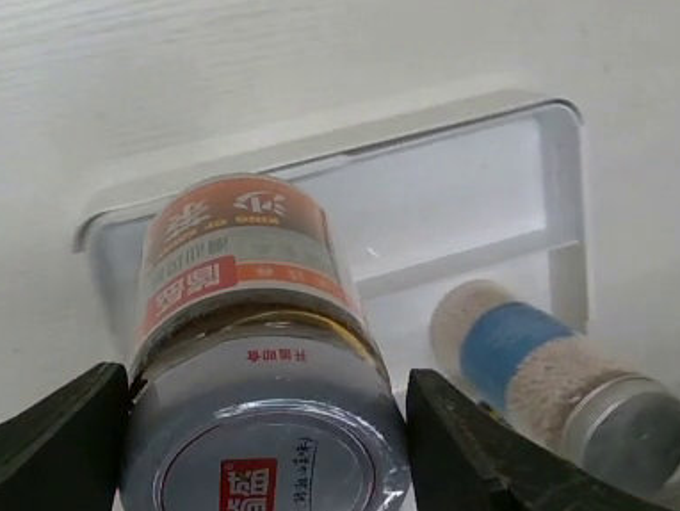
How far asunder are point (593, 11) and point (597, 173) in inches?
3.68

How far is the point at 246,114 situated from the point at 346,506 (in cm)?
27.1

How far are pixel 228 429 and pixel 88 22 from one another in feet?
0.913

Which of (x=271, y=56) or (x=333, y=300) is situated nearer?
(x=333, y=300)

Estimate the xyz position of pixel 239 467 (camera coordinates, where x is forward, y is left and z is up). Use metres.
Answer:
(0.128, 0.019, -0.040)

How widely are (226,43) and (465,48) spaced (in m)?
0.132

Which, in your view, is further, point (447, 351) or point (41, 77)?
point (447, 351)

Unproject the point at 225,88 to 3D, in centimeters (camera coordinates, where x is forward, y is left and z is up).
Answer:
(36.6, 6.0, 8.6)

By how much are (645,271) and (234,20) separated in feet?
1.009

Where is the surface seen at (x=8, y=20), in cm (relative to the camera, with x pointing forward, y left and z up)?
(32.8, 15.8, 11.2)

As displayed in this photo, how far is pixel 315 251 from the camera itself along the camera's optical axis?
170 mm

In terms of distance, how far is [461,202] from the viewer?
416 millimetres

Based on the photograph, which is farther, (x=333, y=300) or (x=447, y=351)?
(x=447, y=351)

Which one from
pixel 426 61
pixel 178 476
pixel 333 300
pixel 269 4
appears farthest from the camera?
pixel 426 61

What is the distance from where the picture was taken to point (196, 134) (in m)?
0.367

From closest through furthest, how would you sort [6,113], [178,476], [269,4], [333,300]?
[178,476] < [333,300] < [6,113] < [269,4]

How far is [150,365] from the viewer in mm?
138

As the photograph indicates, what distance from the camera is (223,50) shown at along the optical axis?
361 millimetres

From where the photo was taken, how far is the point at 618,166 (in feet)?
1.463

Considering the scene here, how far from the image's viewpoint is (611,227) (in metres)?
0.457

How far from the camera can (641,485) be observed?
12.20 inches

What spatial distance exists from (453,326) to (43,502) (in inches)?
13.08

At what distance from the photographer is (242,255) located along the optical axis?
6.25 inches
